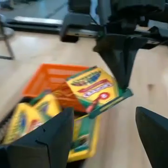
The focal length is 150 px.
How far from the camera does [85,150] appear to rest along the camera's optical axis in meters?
0.197

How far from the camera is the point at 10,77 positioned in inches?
17.07

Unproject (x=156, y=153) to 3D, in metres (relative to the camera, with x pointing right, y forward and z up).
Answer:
(0.039, 0.078, -0.037)

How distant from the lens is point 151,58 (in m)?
0.498

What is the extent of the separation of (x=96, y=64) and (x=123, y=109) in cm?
19.2

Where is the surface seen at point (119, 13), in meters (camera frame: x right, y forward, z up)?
(0.051, 0.215, 0.101)

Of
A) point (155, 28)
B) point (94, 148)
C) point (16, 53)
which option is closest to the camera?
point (94, 148)

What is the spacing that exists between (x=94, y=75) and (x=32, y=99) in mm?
127

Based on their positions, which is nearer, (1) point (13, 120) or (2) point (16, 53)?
(1) point (13, 120)

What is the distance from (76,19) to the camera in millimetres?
192

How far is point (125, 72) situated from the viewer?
0.226 meters

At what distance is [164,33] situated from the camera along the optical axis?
0.780 ft

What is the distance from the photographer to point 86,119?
0.244 metres

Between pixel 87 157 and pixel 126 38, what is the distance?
0.175 m

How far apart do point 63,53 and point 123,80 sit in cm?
35.0

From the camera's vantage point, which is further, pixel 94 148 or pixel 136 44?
pixel 136 44

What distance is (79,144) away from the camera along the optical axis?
0.702ft
